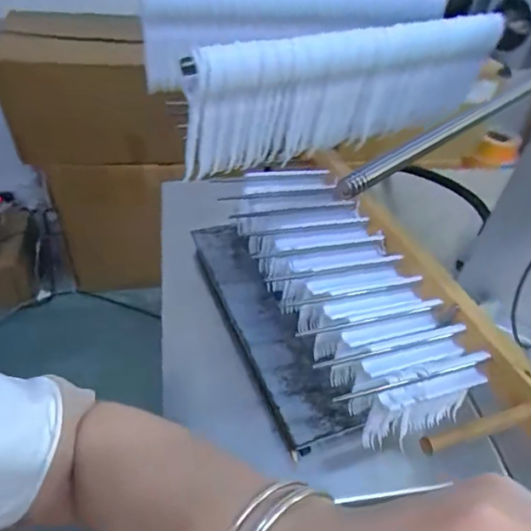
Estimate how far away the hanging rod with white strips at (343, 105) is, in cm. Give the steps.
Endpoints: (184, 76), (503, 35)
Real size ≈ 18.7 cm
Apparent size = √((503 - 184)² + (76 - 35)²) = 322 px
Focal length ≈ 480 px
Depth = focal length × real size / apparent size = 480 × 18.7 / 322 = 27.9 cm
